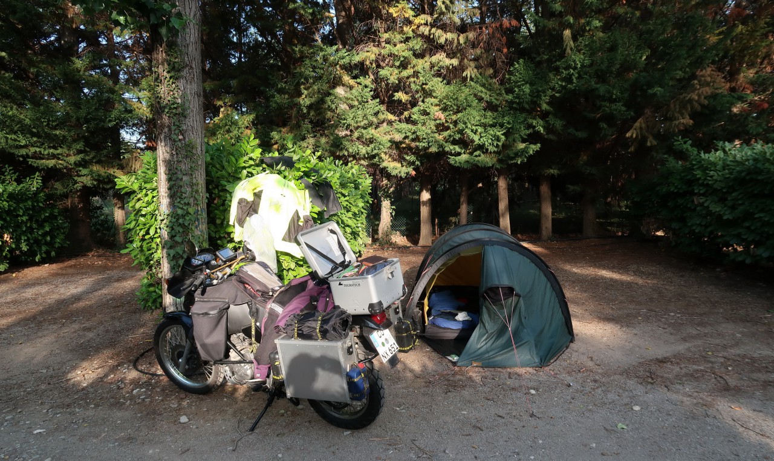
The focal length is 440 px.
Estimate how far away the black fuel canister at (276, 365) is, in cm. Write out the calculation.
Edges: (272, 351), (278, 380)
Real span ≈ 21.7 cm
Span in the image = sqrt((278 - 272)^2 + (380 - 351)^2) = 30 px
Depth = focal length * real span / span in the image = 440 * 21.7 / 30 = 318.3 cm
